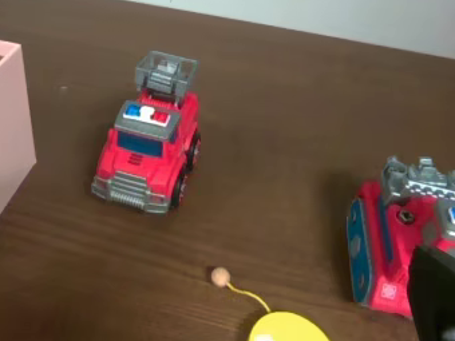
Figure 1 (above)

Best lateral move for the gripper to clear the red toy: right.
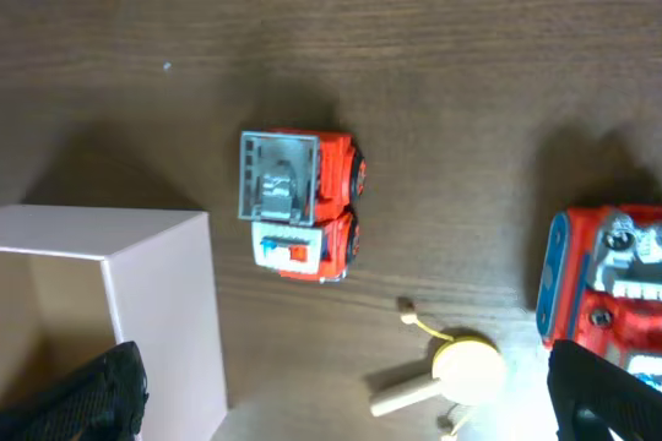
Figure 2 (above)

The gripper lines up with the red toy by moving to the right.
